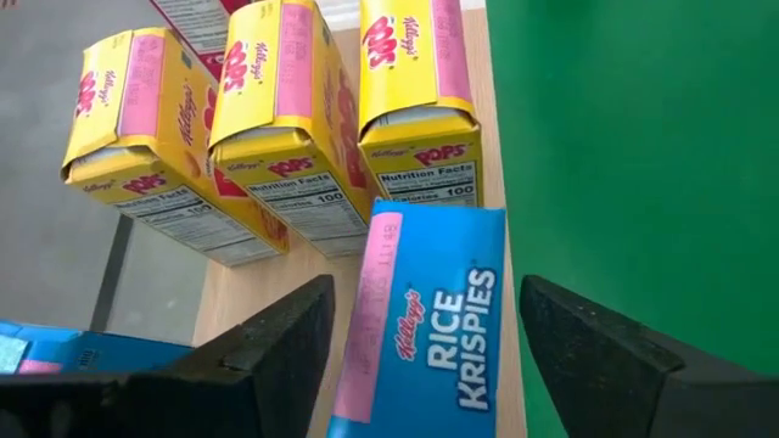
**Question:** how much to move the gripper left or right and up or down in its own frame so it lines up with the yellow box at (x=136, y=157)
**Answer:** The sideways and vertical offset from the gripper's axis to the yellow box at (x=136, y=157) is 0.107 m left and 0.028 m up.

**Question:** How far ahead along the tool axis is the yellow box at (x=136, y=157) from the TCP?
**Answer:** Depth-wise, along the approach, the yellow box at (x=136, y=157) lies in front of the fingers by 0.051 m.

